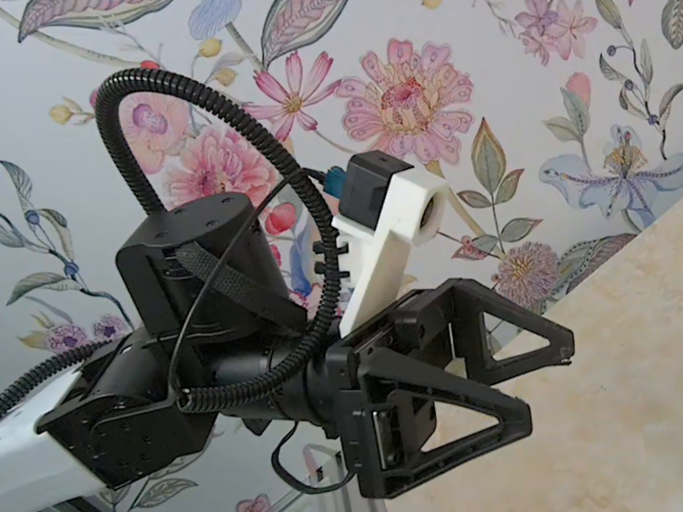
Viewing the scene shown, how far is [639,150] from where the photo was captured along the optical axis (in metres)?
0.775

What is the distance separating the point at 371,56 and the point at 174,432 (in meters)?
0.473

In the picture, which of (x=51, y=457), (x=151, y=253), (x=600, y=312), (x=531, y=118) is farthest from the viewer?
(x=531, y=118)

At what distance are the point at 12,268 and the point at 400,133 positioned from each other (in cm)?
40.4

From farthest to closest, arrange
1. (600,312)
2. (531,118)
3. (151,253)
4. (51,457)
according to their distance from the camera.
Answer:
1. (531,118)
2. (600,312)
3. (51,457)
4. (151,253)

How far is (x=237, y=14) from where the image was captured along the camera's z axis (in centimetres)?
69.8

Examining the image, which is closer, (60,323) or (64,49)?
(64,49)

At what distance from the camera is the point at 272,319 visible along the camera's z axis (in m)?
0.351

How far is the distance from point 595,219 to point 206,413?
1.989 feet

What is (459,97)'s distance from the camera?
0.739 meters

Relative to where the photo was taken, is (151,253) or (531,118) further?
(531,118)

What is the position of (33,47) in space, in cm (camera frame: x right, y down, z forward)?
(-25.9, -17.4, 69.4)

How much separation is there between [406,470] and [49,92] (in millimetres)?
543

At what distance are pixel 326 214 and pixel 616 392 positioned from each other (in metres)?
0.408

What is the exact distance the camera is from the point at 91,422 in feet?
1.213

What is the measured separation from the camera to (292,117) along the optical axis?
2.395ft

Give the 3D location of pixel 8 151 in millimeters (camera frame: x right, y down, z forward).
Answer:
(-291, -88, 718)

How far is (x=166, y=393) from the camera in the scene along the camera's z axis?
0.358 metres

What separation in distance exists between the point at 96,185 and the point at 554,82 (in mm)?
500

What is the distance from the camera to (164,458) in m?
0.365

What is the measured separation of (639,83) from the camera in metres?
0.750

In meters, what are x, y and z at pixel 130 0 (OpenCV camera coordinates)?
(-0.179, -0.219, 0.687)

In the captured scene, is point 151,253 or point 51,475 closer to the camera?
point 151,253
